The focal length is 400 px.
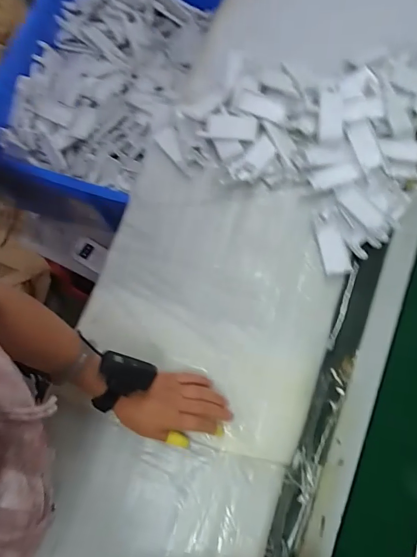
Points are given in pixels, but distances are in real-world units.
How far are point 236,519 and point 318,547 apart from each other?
0.366 ft

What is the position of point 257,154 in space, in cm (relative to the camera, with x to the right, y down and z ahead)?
(7.9, -20.0, 64.8)

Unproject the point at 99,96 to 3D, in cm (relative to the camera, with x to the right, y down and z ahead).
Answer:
(-22.1, -36.6, 80.8)

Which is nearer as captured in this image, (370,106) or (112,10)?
(370,106)

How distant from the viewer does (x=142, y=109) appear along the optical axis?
2.618 ft

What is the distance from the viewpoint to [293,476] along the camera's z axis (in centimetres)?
54.2

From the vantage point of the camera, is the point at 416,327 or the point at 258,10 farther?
the point at 258,10

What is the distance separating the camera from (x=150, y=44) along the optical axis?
0.857 meters

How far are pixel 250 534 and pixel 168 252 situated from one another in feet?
1.381

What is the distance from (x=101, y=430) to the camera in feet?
1.792

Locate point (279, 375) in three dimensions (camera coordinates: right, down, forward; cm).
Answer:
(10.6, 14.7, 59.7)

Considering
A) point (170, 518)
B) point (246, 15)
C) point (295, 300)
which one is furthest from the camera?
point (246, 15)

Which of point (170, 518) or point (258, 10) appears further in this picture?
point (258, 10)

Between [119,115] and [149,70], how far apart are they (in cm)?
13.8

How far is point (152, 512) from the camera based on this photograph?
538 mm

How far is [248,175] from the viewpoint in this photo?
647 millimetres

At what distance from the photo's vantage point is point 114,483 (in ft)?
1.782

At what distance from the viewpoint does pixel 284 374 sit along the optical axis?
596mm

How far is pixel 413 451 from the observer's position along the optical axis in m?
0.709

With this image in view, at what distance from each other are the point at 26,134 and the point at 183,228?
387 millimetres

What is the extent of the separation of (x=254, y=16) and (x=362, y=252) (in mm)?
601

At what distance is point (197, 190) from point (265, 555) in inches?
21.28

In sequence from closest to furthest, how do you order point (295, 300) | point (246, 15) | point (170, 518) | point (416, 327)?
point (170, 518), point (295, 300), point (416, 327), point (246, 15)
